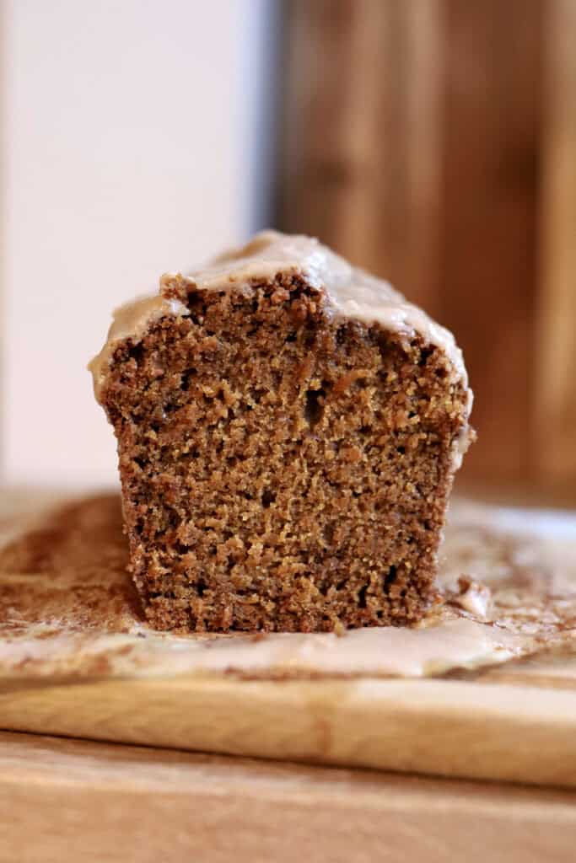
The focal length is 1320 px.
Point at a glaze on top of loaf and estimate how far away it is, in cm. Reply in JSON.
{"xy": [286, 261], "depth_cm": 37.0}
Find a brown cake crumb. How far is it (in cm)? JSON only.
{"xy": [281, 459], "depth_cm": 38.2}
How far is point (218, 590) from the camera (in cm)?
38.6
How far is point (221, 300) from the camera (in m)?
0.367
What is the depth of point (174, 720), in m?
0.339
